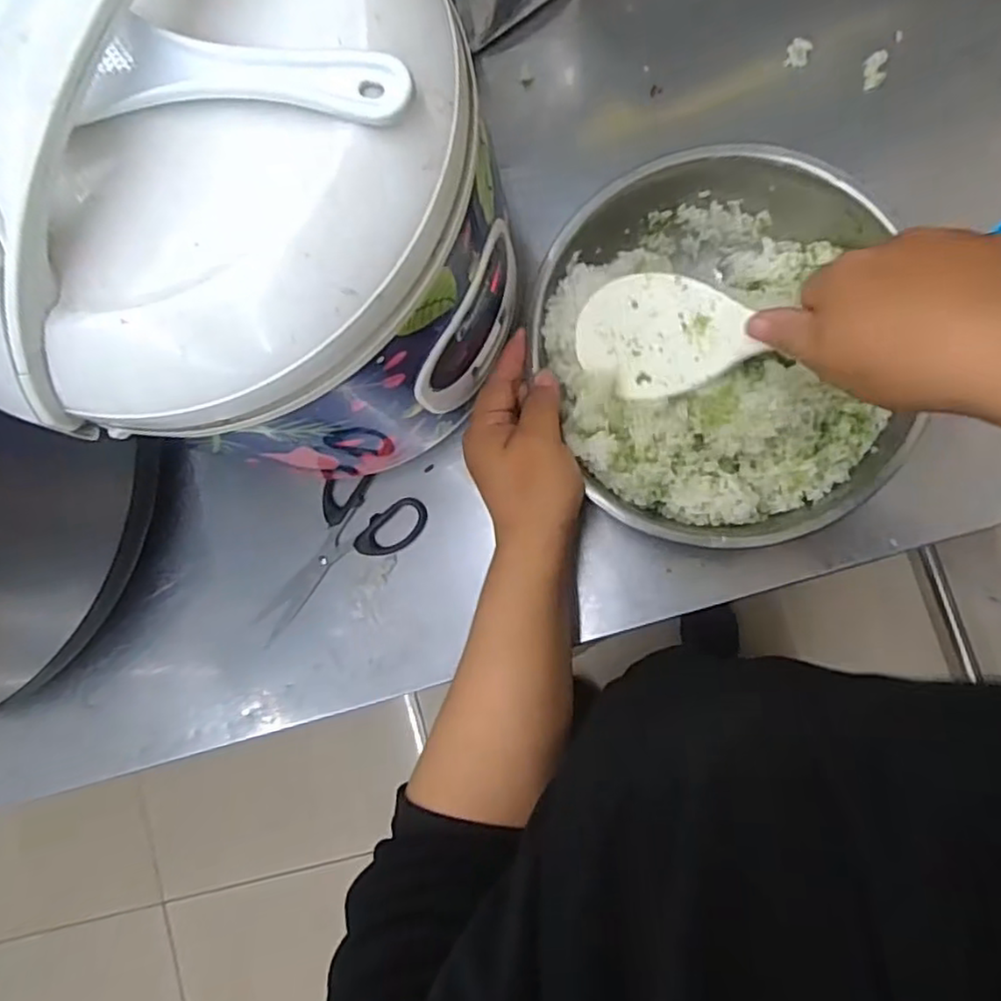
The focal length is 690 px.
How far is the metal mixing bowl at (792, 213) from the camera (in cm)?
40.0
